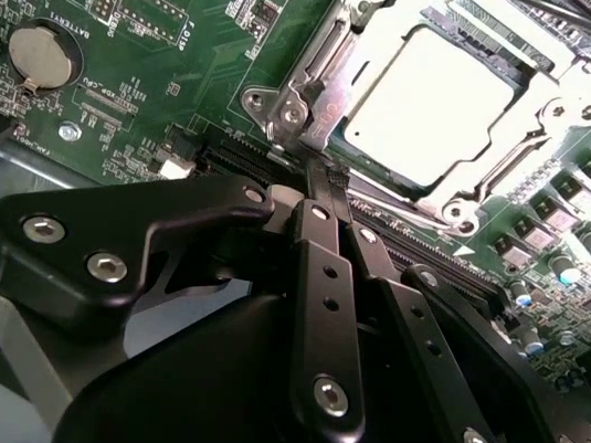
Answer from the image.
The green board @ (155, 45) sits 13.7 cm from the camera.
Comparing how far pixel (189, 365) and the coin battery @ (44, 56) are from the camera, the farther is the coin battery @ (44, 56).
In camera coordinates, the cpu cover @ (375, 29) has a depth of 12.4 cm.
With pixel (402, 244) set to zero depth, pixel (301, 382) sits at -11.0 cm.
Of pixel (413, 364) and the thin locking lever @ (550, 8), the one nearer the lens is pixel (413, 364).
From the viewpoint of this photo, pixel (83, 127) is 15.5 cm away.
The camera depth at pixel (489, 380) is 9.6 cm.
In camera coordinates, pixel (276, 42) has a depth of 13.5 cm.
